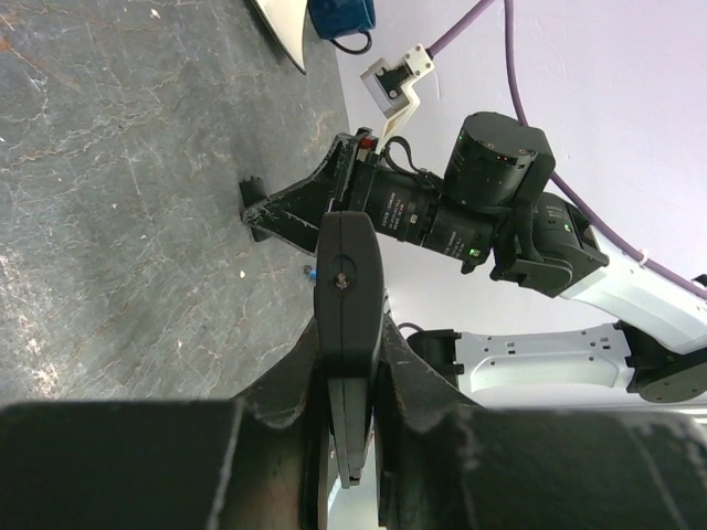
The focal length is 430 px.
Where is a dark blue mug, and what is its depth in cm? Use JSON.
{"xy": [337, 19], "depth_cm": 64.8}
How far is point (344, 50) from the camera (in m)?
0.680
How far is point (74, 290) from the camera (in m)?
0.217
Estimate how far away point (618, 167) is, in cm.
73.6
